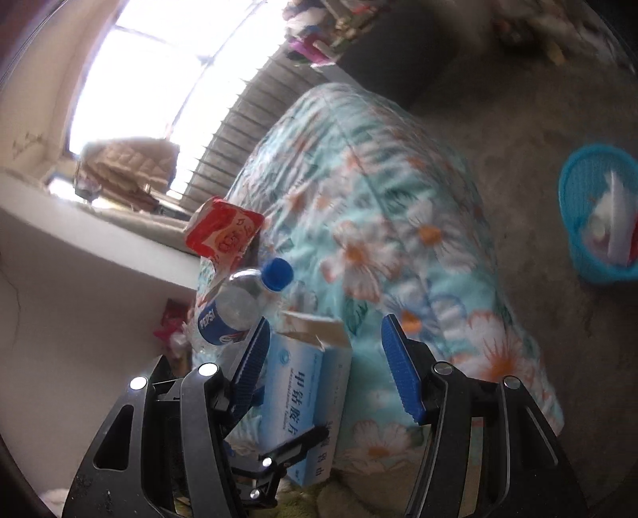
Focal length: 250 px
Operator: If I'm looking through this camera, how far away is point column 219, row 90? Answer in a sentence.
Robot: Seen from the camera, point column 219, row 90 lies at a depth of 167.7 centimeters.
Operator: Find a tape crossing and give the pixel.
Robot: I can't see the tape crossing here.
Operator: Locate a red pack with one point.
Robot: column 223, row 235
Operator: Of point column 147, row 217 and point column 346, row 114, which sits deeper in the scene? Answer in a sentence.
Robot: Of point column 147, row 217 and point column 346, row 114, the more remote from the camera is point column 147, row 217.
